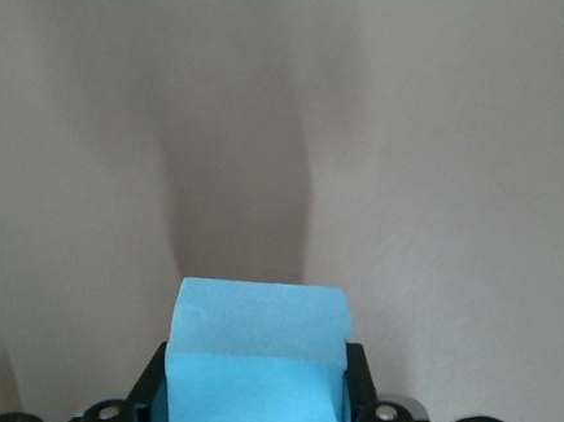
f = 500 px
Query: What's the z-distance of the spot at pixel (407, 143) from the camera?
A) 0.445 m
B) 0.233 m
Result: B)
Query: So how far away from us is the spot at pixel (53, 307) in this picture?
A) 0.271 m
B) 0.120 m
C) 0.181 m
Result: A)
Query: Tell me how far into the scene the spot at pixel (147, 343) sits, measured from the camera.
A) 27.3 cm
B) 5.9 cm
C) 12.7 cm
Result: A)
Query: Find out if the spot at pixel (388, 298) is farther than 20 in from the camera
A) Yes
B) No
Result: B)
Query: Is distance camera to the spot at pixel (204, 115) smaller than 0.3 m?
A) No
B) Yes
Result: B)
